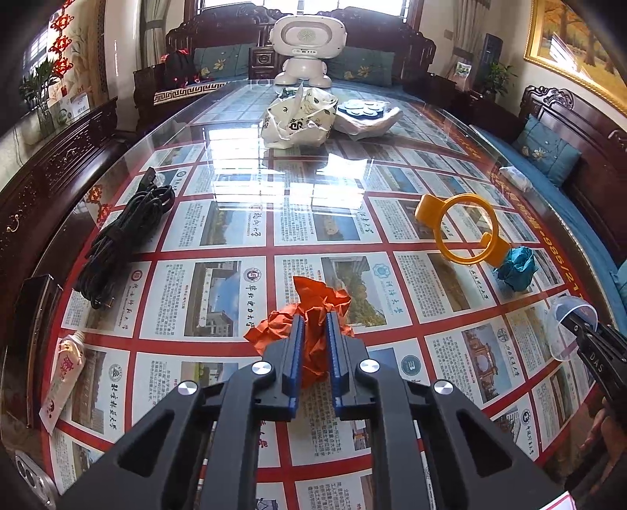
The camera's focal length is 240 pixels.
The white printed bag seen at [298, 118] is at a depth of 30.1 centimeters.
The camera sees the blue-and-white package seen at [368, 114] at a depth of 37.3 centimeters.
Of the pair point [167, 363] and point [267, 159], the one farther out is point [267, 159].
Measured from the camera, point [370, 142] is 37.2 centimeters away.
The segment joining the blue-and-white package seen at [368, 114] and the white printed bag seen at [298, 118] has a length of 15.4 centimeters.
